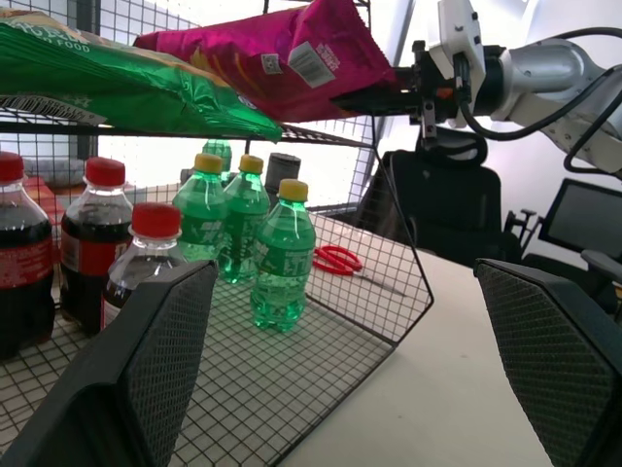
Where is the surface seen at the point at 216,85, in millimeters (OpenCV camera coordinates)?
(-49, -78, 198)

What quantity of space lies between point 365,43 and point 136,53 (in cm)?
16.1

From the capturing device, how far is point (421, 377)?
384mm

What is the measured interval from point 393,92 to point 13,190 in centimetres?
29.7

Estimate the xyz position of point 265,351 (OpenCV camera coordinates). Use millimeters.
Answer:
(-43, 114, 374)

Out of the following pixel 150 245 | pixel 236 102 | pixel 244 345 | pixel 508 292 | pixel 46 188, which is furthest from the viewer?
pixel 46 188

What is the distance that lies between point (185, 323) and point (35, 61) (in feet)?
0.390

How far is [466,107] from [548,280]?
0.267 meters

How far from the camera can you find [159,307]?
70mm

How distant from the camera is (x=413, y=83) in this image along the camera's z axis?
12.55 inches

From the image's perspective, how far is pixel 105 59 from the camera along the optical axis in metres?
0.149

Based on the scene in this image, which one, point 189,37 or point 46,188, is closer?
point 189,37

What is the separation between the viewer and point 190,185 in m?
0.393

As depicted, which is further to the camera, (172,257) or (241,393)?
(241,393)

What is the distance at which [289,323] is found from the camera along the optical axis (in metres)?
0.406

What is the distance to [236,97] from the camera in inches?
8.20

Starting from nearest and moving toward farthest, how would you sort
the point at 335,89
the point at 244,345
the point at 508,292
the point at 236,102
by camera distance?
the point at 508,292, the point at 236,102, the point at 335,89, the point at 244,345

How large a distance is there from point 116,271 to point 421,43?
11.45 inches

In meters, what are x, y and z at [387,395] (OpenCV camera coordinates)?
(0.071, 0.148, 0.350)

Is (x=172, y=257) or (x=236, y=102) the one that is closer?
(x=236, y=102)

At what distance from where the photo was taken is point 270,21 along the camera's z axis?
28.6cm

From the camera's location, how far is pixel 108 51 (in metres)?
0.152

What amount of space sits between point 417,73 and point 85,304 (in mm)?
342
